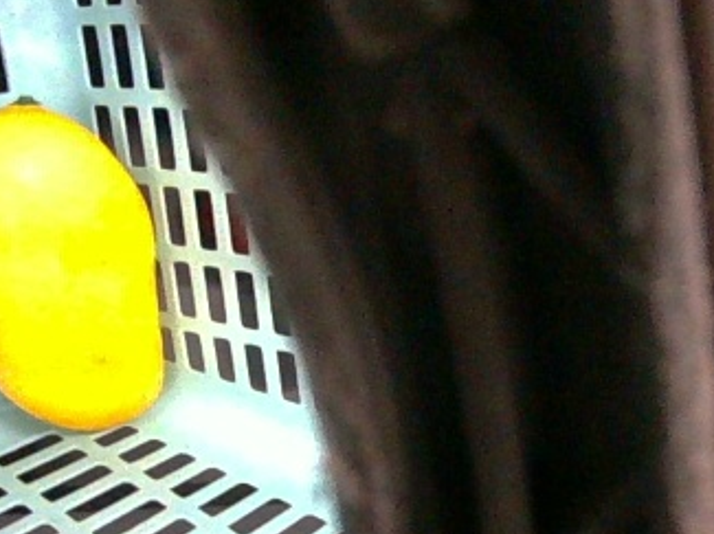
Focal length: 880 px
Locate a mango and estimate the distance from the camera (centimetres).
(53, 262), 28 centimeters
